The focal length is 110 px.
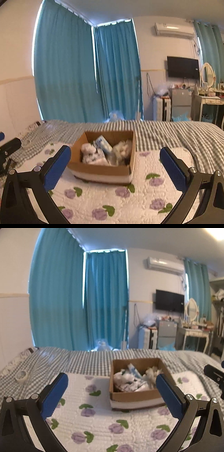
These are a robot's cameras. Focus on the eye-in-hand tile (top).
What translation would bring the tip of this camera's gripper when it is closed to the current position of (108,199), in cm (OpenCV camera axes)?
(-1.9, 22.6, 11.4)

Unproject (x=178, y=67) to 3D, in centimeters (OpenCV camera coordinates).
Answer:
(128.6, -88.9, 166.4)

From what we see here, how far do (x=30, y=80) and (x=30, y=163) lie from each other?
0.761m

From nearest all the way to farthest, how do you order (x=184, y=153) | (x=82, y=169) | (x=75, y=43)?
(x=82, y=169) → (x=184, y=153) → (x=75, y=43)

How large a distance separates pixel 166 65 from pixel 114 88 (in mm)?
1249

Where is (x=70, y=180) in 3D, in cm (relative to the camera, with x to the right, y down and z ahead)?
(-16.3, 26.0, 32.5)

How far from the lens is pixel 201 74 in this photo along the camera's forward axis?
1489 mm

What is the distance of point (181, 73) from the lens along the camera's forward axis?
1.673 meters

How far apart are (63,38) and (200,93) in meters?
2.512

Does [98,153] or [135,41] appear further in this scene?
[135,41]

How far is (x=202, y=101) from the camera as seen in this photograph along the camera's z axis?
136.2 centimetres

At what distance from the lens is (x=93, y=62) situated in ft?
6.909

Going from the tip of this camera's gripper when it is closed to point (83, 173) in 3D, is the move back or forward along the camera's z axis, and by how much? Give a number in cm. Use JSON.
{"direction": "forward", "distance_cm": 16.2}

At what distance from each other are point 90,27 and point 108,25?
0.416 meters

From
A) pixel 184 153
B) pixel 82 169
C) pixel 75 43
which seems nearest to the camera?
pixel 82 169

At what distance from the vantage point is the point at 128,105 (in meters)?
2.319

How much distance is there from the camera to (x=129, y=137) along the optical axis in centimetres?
41.8

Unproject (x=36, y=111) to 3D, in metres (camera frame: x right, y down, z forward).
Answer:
(-0.729, -0.016, 0.845)

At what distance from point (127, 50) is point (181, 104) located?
61.34 inches

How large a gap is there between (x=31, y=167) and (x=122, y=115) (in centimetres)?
210.8

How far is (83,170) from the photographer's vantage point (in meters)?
0.283

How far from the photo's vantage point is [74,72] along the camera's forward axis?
4.920 ft

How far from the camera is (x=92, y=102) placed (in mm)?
2039

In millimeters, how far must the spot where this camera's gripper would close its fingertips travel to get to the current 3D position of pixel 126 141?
302

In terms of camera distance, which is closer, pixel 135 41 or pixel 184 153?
pixel 184 153

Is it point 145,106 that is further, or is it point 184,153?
point 145,106

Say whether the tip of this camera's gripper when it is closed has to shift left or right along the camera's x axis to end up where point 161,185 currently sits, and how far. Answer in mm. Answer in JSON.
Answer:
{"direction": "right", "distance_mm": 150}
